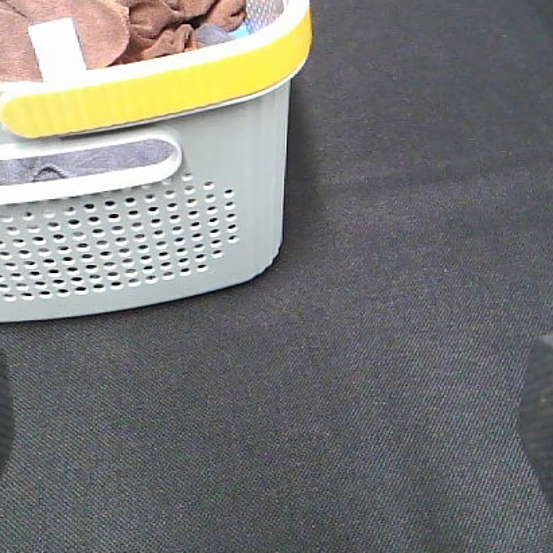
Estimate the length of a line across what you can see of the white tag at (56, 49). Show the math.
True span ≈ 2.5 cm
Endpoints: (36, 55), (78, 44)
Apparent span = √((78 − 36)² + (55 − 44)²) = 43 px
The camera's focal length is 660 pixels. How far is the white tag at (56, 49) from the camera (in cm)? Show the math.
Distance from the camera = focal length × true span ÷ apparent span = 660 × 2.5 ÷ 43 = 38.4 cm
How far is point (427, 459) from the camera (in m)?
0.36
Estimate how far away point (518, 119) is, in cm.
53.3
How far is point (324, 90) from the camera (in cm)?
56.3
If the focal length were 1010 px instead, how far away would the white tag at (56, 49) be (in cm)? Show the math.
Distance from the camera = focal length × true span ÷ apparent span = 1010 × 2.5 ÷ 43 = 58.7 cm
